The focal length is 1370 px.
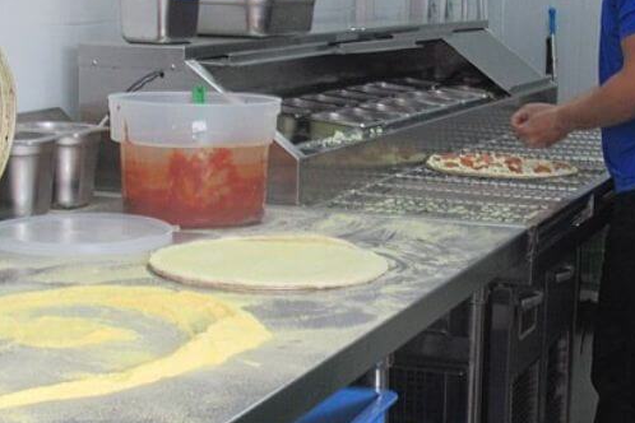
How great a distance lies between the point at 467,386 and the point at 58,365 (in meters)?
1.18

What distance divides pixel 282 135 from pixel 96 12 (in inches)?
23.7

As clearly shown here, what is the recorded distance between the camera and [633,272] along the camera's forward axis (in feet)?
9.93

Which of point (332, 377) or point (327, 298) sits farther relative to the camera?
point (327, 298)

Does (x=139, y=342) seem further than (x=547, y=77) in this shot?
No

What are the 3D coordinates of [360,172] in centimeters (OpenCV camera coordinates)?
(10, -9, 306)

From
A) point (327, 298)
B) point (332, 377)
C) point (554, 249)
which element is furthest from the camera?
point (554, 249)

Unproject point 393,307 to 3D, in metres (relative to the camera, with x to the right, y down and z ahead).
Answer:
(0.11, 0.14, 1.99)

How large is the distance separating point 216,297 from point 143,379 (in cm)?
42

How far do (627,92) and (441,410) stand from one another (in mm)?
772

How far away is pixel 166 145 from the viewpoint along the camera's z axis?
2.56 meters

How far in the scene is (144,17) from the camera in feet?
9.45

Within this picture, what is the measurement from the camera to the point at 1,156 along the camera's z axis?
7.54 feet

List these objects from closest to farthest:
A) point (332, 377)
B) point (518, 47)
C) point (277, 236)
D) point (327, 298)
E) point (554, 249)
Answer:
point (332, 377) → point (327, 298) → point (277, 236) → point (554, 249) → point (518, 47)

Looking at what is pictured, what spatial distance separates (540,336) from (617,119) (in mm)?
499

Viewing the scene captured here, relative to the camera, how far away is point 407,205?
2.86m

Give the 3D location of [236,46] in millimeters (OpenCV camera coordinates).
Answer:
(-179, -364, 3034)

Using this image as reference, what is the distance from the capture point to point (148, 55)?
284 cm

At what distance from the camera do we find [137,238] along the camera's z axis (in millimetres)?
2363

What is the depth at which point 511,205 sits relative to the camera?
2915 millimetres

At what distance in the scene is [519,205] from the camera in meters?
2.92

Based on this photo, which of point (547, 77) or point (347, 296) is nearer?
point (347, 296)

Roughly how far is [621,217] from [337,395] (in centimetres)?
118
